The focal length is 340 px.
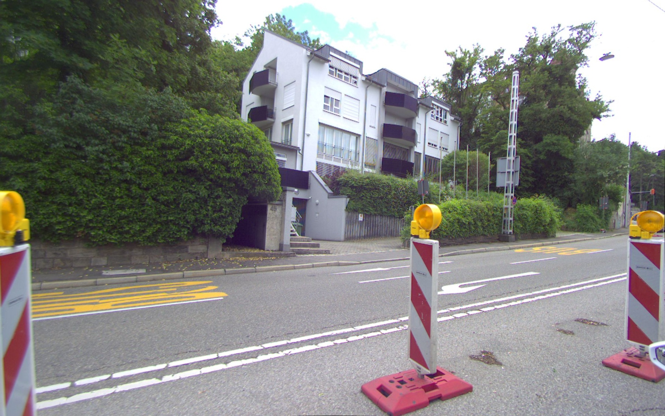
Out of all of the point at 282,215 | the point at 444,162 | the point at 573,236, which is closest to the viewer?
the point at 282,215

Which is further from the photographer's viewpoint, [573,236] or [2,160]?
[573,236]

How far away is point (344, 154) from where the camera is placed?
28.4 meters

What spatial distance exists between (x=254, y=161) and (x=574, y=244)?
654 inches

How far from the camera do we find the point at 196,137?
359 inches

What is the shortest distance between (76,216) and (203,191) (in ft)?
9.81

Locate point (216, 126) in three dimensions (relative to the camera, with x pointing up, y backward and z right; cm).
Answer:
(222, -932, -323)

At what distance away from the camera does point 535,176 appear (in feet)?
123

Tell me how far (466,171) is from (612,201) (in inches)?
672

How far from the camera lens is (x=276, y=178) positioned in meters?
10.9

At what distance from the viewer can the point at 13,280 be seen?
23.2ft

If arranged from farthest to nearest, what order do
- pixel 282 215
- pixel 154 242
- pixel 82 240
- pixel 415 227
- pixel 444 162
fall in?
pixel 444 162 → pixel 415 227 → pixel 282 215 → pixel 154 242 → pixel 82 240

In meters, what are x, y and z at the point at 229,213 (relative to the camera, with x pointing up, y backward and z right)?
(-0.09, -10.35, -3.21)

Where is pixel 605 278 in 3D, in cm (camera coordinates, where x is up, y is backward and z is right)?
(-152, -788, 626)

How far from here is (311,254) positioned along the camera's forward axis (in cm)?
1167

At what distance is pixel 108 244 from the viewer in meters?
9.09

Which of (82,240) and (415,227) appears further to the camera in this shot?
(415,227)

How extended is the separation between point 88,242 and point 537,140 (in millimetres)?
37558

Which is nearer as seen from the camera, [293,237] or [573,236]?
[293,237]

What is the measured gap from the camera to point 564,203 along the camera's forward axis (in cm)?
3470

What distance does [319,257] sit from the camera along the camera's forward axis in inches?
438

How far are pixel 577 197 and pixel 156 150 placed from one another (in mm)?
38447

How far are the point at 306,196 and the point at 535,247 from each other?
538 inches
